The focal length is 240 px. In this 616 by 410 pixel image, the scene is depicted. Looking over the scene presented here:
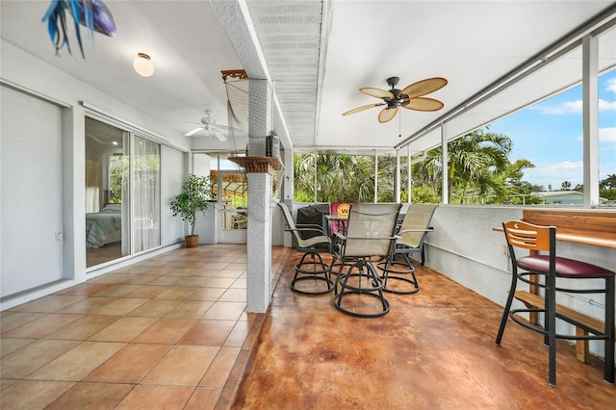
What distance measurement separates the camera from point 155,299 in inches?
98.4

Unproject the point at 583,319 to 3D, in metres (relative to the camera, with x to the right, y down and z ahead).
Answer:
(1.77, 0.73, 1.55)

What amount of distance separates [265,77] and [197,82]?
141 cm

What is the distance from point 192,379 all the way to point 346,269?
2.65 meters

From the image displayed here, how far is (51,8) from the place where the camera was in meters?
0.53

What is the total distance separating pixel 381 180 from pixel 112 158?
5.88m

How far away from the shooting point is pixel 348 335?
1896 mm

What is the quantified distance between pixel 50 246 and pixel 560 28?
5405 mm

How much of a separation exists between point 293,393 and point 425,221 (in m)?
2.44

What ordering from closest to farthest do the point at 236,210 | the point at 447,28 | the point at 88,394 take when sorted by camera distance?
the point at 88,394 → the point at 447,28 → the point at 236,210

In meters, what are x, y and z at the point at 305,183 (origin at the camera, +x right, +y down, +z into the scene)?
(-0.07, -0.59, 6.53)

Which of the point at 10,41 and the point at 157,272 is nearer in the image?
the point at 10,41

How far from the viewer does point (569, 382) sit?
142 cm

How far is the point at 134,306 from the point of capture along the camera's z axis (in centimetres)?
234

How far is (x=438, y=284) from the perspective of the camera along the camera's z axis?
3.11 m

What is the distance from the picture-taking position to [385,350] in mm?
1714

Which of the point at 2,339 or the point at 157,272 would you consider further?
the point at 157,272

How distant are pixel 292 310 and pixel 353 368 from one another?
0.89 meters

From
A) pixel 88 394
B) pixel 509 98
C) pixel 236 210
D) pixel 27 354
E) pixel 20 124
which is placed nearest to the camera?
pixel 88 394

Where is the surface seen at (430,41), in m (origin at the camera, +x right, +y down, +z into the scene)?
(1.10, -1.46, 2.16)

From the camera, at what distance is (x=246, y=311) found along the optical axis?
7.27 feet

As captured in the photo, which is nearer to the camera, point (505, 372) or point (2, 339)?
point (505, 372)

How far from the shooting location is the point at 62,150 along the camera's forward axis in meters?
2.91
